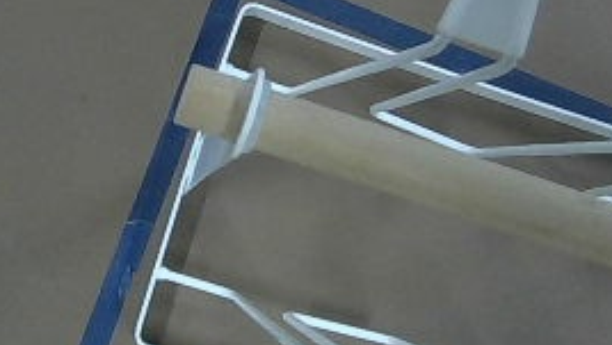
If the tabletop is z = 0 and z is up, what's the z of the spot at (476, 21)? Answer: 155 millimeters
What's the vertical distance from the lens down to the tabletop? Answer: 391 millimeters
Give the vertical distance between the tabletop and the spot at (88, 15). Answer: 0 millimeters
